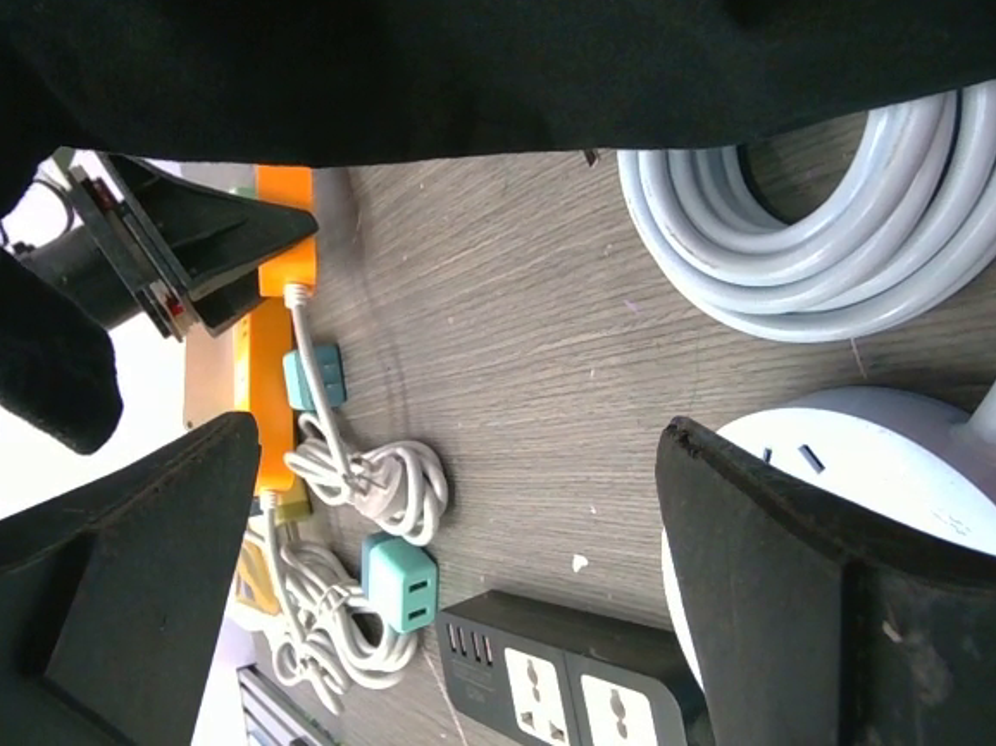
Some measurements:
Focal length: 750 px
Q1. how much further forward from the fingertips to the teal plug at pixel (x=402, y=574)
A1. ~8.1 centimeters

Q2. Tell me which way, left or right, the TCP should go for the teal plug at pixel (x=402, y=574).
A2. left

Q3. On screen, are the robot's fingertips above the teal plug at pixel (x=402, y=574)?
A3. yes

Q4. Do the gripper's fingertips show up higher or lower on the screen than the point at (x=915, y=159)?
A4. lower

